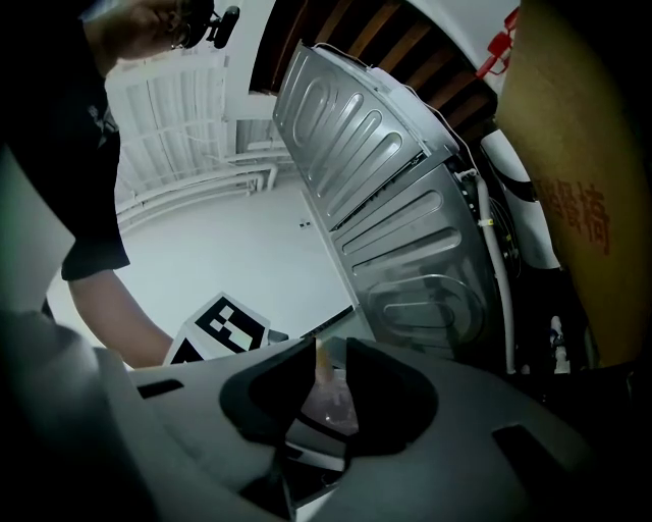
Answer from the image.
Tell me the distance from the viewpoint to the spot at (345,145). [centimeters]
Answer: 41.6
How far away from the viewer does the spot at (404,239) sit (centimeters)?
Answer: 38.9
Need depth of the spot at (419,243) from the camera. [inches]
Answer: 14.2
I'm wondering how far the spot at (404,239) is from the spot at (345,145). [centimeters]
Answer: 34.3
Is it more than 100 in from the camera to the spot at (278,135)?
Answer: Nope
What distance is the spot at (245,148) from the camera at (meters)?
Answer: 1.511
